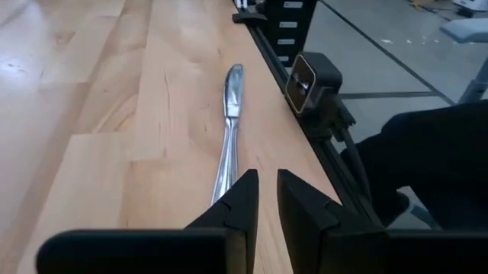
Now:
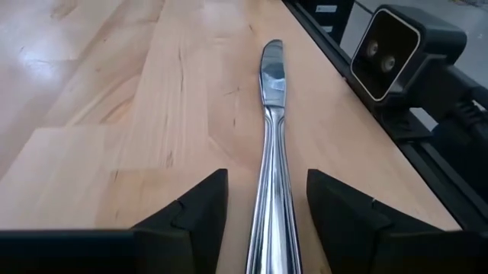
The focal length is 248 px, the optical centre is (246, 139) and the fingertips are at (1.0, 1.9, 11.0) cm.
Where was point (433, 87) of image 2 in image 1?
[325, 105]
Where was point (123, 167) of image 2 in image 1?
[135, 159]
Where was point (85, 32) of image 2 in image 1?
[87, 58]
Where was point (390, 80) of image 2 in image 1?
[303, 100]
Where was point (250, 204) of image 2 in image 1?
[212, 183]
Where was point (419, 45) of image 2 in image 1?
[315, 81]
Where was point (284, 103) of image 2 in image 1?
[239, 114]
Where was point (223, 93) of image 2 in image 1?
[198, 108]
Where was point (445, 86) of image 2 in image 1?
[329, 105]
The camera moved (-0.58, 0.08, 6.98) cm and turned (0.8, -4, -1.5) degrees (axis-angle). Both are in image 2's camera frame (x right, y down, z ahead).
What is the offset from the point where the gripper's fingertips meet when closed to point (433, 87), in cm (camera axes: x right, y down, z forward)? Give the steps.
Match in image 1: (325, 105)
Lens distortion: small
Without the rotation = (325, 105) rotated by (-0.8, 4, 1.5) degrees = (345, 110)
Parallax in x = 345 − 433 = -88 px
Pixels from centre = 345 − 246 = 99 px
Depth = (focal length × move right − pixels from centre × move ahead) ÷ parallax = (248 × (-0.58) − 99 × 6.98) ÷ (-88) = (-143.84 − 691.02) ÷ (-88) = -834.86 ÷ (-88) = 9.5 cm
Right of the camera = (x − centre x) × depth ÷ focal length = (433 − 246) × 9.5 ÷ 248 = 7.2 cm
Down from the camera = (y − centre y) × depth ÷ focal length = (87 − 139) × 9.5 ÷ 248 = -2.0 cm
From the fingertips = (right, down, depth) − fingertips = (7.2, -2.0, 9.5) − (1.0, 1.9, 11.0) = (6.2, -3.9, -1.5) cm
Would closing now pinch that exact spot? no
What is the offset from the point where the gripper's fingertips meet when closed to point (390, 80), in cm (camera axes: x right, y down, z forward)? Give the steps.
Match in image 1: (303, 100)
Lens distortion: small
Without the rotation = (303, 100) rotated by (-0.8, 4, 1.5) degrees = (322, 105)
Parallax in x = 322 − 390 = -68 px
Pixels from centre = 322 − 246 = 76 px
Depth = (focal length × move right − pixels from centre × move ahead) ÷ parallax = (248 × (-0.58) − 76 × 6.98) ÷ (-68) = (-143.84 − 530.48) ÷ (-68) = -674.32 ÷ (-68) = 9.9 cm
Right of the camera ≈ 5.9 cm
Down from the camera ≈ -2.4 cm
From the fingertips = (right, down, depth) − fingertips = (5.9, -2.4, 9.9) − (1.0, 1.9, 11.0) = (4.9, -4.3, -1.1) cm
Would closing now pinch that exact spot? no
